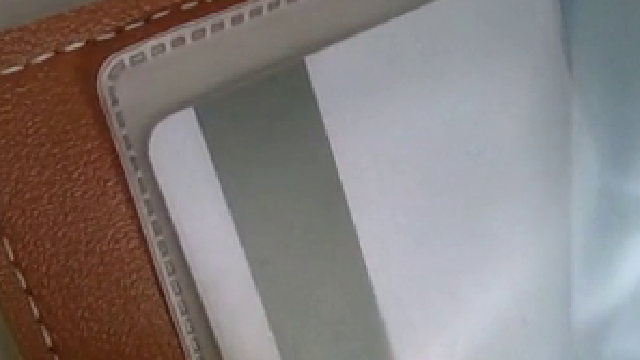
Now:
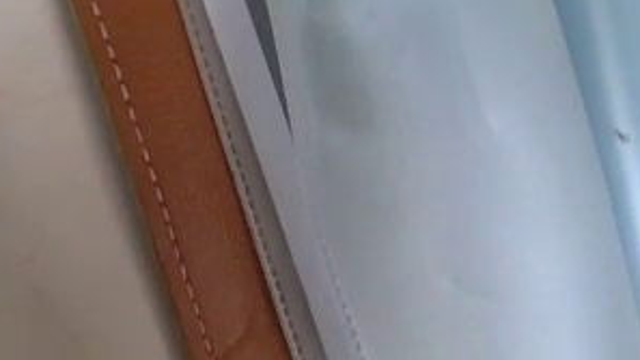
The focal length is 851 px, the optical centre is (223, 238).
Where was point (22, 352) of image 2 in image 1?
out of view
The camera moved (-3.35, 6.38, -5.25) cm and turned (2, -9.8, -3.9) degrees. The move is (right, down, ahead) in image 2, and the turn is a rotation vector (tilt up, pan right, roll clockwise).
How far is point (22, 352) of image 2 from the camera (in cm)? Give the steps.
Same point in image 1: out of view, so can't triangulate
Depth ~ 12.2 cm
